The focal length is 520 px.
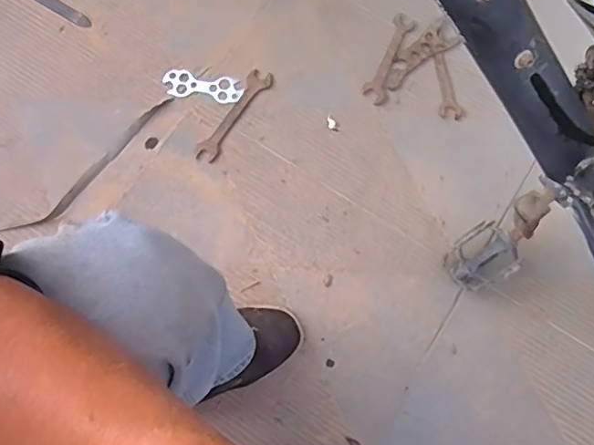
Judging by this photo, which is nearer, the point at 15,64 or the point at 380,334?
the point at 380,334

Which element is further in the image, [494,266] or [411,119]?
[411,119]

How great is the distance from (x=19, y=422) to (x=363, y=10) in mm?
846

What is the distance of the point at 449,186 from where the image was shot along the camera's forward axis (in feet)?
2.590

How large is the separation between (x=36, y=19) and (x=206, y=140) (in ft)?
1.189

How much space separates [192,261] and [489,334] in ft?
1.797

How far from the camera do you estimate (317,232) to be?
2.548 feet

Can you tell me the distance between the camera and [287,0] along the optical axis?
90.5cm

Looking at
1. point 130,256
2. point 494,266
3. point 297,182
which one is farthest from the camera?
point 297,182

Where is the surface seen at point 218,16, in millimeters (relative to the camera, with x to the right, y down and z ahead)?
(-132, -346, 881)

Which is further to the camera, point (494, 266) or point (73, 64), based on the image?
point (73, 64)

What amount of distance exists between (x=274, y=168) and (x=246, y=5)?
308mm

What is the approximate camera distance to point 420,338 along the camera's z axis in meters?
0.738

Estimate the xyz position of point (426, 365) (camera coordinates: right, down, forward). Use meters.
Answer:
(0.180, 0.198, 0.732)

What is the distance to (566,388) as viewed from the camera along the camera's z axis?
728 mm

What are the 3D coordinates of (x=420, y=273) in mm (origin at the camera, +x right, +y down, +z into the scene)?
(177, 73, 757)

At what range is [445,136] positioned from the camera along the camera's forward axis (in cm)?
80.9

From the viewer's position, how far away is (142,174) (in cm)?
79.0

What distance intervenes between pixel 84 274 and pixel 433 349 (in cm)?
57.8

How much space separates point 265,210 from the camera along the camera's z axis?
0.784 meters

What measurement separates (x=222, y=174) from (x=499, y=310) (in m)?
0.447

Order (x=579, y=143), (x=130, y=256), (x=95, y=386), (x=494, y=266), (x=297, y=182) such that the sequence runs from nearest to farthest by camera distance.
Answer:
(x=95, y=386) → (x=130, y=256) → (x=579, y=143) → (x=494, y=266) → (x=297, y=182)

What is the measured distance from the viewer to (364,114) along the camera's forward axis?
0.816m
